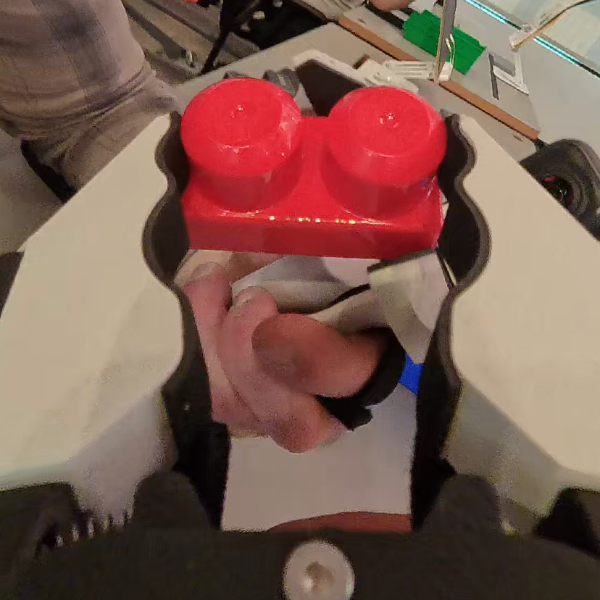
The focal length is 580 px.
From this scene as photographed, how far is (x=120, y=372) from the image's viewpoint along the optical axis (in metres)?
0.076

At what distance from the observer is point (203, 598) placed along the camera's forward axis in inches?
2.17

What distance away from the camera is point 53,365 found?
7.7 centimetres

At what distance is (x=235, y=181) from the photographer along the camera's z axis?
122 mm

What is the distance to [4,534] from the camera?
0.063 metres

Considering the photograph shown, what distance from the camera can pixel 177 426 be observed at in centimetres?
7.7

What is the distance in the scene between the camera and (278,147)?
0.119m

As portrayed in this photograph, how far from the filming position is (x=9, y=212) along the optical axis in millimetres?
437
